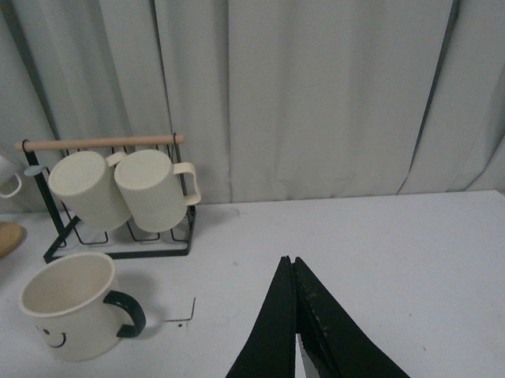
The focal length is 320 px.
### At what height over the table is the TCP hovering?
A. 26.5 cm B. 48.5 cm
A

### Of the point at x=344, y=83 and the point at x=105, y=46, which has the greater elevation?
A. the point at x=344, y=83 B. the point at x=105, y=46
B

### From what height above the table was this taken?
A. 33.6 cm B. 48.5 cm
A

